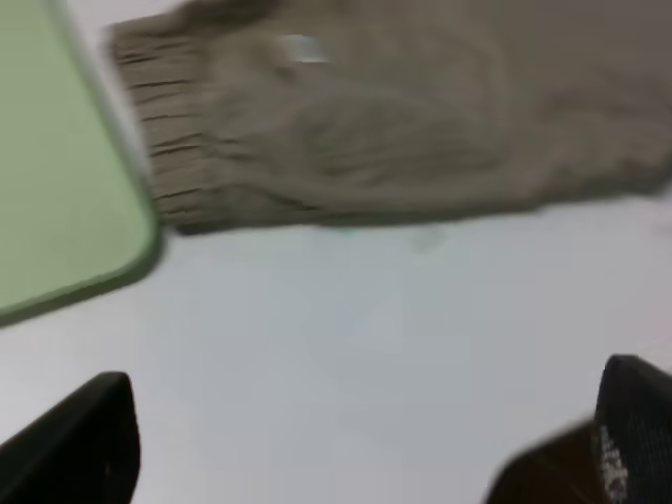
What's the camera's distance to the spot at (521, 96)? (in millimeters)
around 416 mm
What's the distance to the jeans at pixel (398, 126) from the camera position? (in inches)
around 15.8 in
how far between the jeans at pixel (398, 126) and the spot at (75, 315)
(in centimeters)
around 21.9 cm
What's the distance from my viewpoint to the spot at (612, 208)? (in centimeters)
around 41.7 cm
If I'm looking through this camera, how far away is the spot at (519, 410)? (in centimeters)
around 34.0 cm
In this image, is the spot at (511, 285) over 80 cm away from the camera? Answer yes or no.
no
